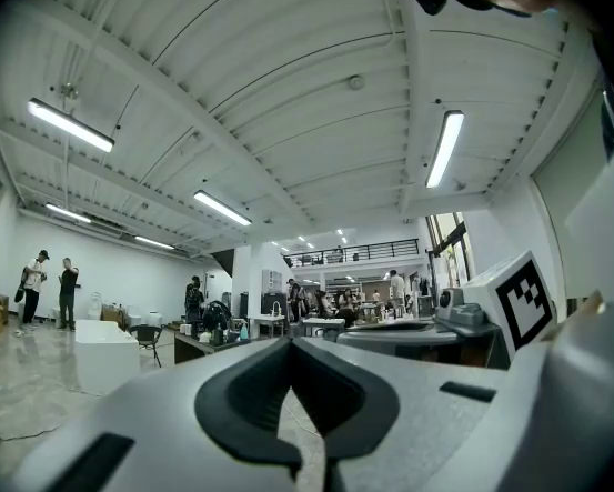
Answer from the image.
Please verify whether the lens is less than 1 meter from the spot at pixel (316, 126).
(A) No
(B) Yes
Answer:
A
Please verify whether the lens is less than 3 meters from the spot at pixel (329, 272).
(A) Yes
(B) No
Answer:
B
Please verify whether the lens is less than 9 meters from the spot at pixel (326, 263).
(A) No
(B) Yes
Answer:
B
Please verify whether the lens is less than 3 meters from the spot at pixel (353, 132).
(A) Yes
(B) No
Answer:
A
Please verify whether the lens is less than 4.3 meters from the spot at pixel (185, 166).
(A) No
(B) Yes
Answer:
B
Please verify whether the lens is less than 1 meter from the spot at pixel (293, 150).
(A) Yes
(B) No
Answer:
B
